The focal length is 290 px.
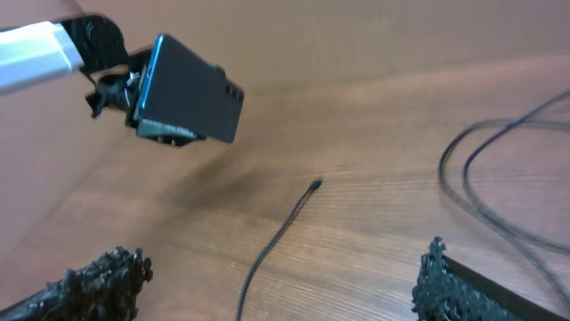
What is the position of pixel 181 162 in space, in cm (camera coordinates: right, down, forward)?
(-25.3, 0.9, 72.0)

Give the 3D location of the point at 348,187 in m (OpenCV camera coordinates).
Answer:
(0.103, 0.044, 0.452)

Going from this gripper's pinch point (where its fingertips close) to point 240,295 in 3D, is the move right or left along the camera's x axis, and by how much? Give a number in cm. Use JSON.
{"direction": "left", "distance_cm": 5.9}

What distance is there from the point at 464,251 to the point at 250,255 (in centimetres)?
28.1

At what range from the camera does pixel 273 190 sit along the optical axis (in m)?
0.515

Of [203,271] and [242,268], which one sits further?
[203,271]

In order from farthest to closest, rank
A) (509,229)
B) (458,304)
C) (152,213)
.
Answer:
(152,213)
(509,229)
(458,304)

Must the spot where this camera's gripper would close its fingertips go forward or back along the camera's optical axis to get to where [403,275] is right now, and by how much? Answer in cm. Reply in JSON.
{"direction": "forward", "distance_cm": 23.7}

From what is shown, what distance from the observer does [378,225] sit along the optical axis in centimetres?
38.7

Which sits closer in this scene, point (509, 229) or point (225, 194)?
point (509, 229)

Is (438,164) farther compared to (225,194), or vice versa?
(225,194)

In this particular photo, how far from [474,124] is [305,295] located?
0.353m

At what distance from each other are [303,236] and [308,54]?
42.3cm

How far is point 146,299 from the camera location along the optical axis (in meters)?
0.461

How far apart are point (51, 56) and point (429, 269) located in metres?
0.418

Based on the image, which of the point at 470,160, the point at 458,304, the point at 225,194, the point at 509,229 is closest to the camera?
the point at 458,304

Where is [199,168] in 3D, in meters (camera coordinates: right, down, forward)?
(-0.193, 0.021, 0.668)

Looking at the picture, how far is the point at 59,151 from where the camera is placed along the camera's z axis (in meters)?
0.842

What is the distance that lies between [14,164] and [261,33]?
73.3 centimetres

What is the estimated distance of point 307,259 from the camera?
39.4 centimetres

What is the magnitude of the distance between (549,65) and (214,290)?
2.061ft

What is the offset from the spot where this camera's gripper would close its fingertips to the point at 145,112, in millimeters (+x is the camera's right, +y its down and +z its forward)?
(-119, -75, 156)

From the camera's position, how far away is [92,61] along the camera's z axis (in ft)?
1.174

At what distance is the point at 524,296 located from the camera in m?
0.275

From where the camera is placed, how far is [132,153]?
0.884 m

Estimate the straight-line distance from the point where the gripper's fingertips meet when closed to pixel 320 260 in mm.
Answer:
312

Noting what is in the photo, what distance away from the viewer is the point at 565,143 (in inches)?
14.17
